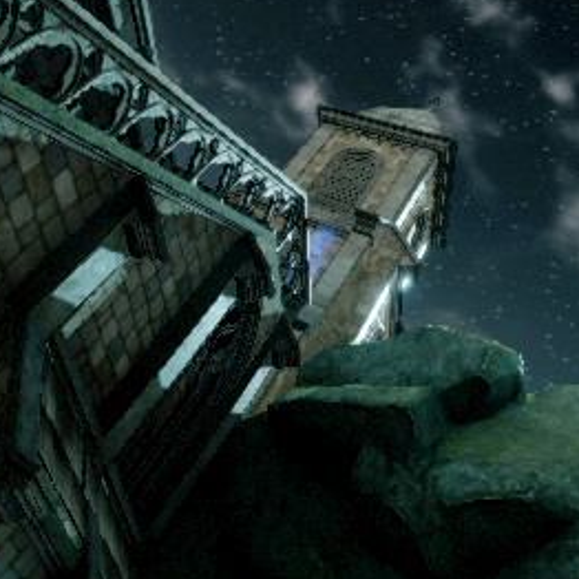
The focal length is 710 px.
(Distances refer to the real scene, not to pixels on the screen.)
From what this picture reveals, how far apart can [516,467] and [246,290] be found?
5052 mm

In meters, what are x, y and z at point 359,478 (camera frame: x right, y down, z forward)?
(1.02, 2.73, 11.70)

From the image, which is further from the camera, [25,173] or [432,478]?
[432,478]

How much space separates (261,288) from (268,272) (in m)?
0.38

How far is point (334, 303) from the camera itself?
21.7 metres

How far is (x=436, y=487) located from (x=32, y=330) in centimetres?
612

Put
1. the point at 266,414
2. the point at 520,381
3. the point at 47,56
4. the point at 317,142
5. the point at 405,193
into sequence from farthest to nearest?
1. the point at 317,142
2. the point at 405,193
3. the point at 266,414
4. the point at 520,381
5. the point at 47,56

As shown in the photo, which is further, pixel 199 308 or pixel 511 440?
pixel 199 308

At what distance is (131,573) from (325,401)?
418cm

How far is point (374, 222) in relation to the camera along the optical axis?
74.6 ft

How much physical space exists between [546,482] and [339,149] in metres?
18.9

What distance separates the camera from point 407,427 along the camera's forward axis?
11373 millimetres

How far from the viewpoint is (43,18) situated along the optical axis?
6.97 metres

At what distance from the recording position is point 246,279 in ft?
41.4

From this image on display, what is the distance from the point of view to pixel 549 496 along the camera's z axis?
1019cm

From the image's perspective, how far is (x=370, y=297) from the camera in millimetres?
22423

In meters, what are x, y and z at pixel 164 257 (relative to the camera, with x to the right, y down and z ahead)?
(-1.68, -0.48, 9.43)

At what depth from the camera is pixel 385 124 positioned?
27.6m

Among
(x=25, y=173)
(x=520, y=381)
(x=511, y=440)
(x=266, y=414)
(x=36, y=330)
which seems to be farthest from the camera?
(x=266, y=414)

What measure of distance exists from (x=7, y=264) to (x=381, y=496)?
21.3 feet

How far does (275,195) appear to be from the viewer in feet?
45.2

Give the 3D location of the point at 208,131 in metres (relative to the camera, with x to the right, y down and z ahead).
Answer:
(-1.26, -2.48, 10.65)
